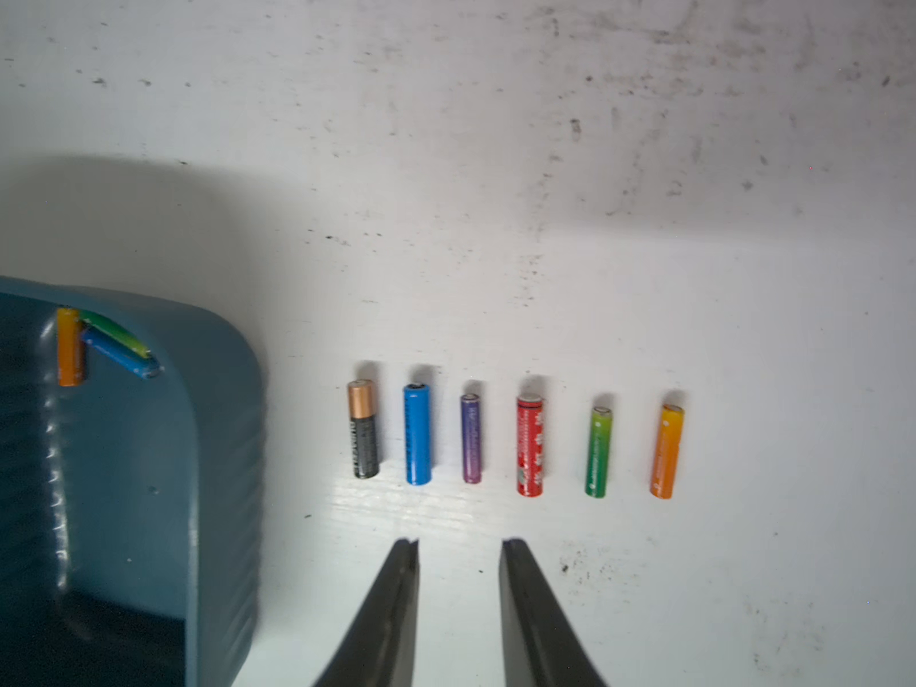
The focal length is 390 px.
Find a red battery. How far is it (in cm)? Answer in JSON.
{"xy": [530, 404], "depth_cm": 18.7}
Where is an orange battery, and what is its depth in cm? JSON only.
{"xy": [672, 418], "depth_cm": 18.4}
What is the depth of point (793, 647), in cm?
20.6
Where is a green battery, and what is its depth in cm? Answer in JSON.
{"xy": [603, 416], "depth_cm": 18.7}
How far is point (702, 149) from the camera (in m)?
0.170
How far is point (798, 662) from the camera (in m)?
0.207
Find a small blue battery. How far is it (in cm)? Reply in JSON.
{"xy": [416, 392], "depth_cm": 19.3}
